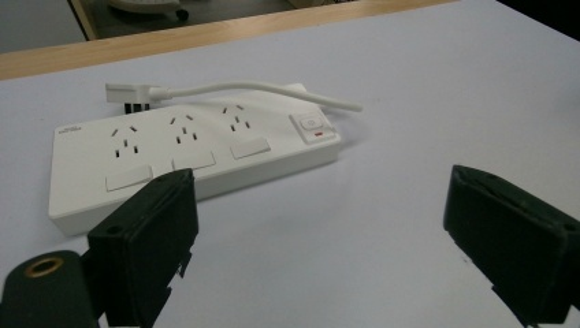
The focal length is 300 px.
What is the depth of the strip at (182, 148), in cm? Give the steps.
Real size ≈ 21.1 cm
Edges: (50, 186), (320, 110)
Size in the image = sqrt((320 - 50)^2 + (186 - 110)^2) = 280 px
Depth = focal length * real size / size in the image = 300 * 21.1 / 280 = 22.6 cm
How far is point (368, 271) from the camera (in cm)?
20.6
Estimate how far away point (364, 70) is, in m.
0.367
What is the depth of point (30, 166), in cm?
23.3
